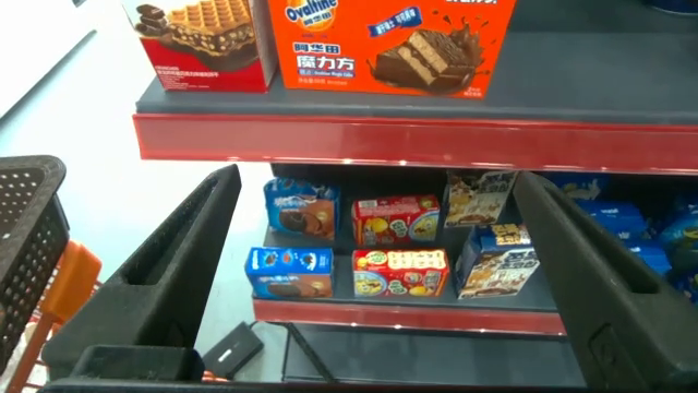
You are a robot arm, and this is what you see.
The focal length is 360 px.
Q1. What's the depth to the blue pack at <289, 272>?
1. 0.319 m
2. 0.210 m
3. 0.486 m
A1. 3.

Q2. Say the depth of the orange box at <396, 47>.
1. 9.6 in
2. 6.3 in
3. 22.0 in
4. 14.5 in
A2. 1.

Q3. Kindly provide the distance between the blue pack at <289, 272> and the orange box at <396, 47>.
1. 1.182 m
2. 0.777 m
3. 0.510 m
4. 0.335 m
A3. 4.

